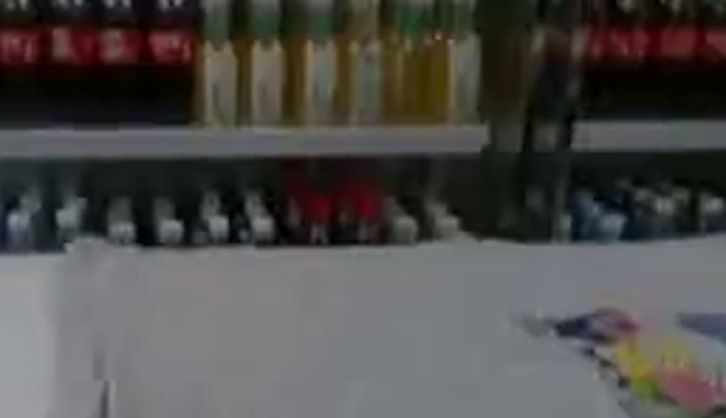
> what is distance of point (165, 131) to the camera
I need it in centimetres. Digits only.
131
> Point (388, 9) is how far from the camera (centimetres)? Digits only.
141
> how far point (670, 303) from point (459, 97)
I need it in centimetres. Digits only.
87
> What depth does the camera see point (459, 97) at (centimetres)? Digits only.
143
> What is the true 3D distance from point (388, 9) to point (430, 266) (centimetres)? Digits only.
86
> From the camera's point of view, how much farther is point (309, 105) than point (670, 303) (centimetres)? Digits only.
79
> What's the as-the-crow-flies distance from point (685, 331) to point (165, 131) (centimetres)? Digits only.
91
